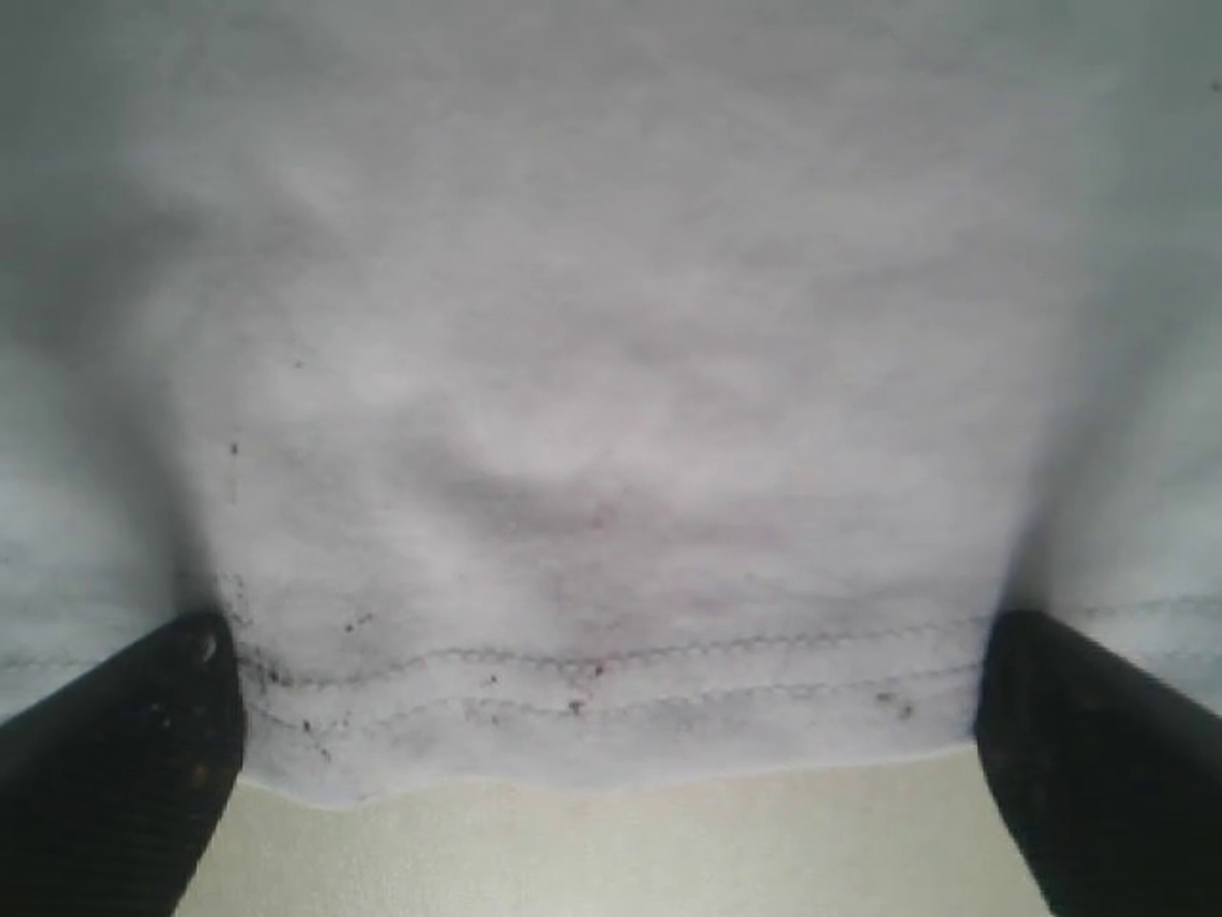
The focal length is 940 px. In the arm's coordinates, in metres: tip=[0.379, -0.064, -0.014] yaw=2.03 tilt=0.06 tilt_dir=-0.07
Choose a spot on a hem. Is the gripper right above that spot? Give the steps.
Hem: pixel (611, 688)
Where the gripper would land: (620, 674)
Gap right in the image: about -0.001 m
Gap up in the image: about -0.003 m
Image right, in the arm's axes = (cos(yaw), sin(yaw)) = (cos(2.03), sin(2.03)) = (-0.443, 0.896)
Image up, in the arm's axes = (-sin(yaw), cos(yaw)) = (-0.896, -0.443)
Move = gap right * image right + gap up * image up = -0.001 * (-0.443, 0.896) + (-0.003) * (-0.896, -0.443) = (0.003, 0.000) m
Goal = tip + move = (0.379, -0.064) + (0.003, 0.000) = (0.382, -0.064) m
Distance to move = sqrt(0.003^2 + 0.000^2) = 0.003 m
Lined up (within 0.02 m)? 0.003 < 0.02, so yes
